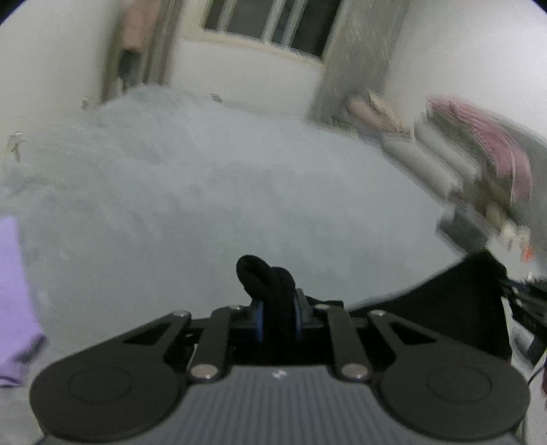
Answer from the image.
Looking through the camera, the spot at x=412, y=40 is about 180.3 cm away.
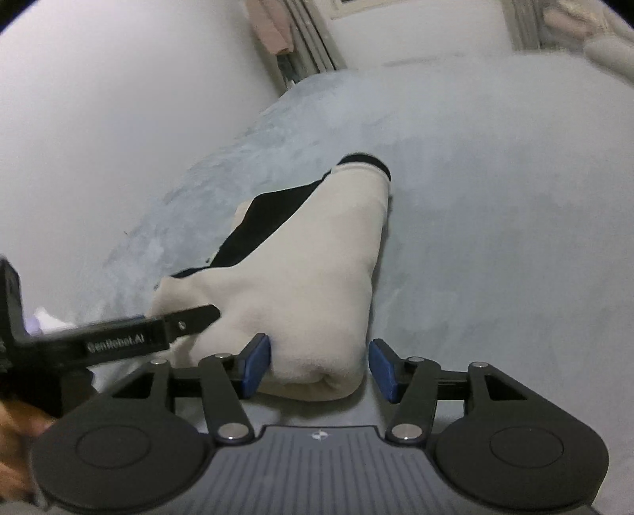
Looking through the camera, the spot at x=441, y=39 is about 158.1 cm away.
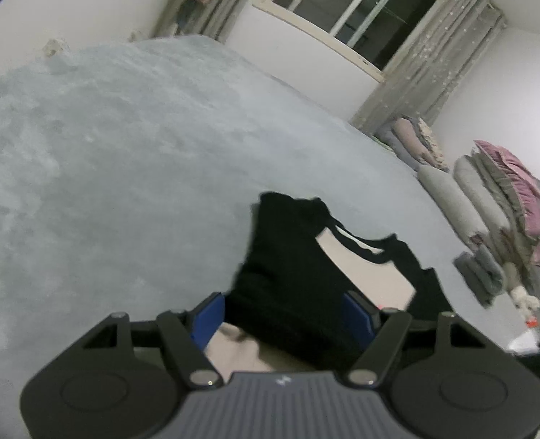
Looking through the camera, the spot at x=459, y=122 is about 196.6 cm away.
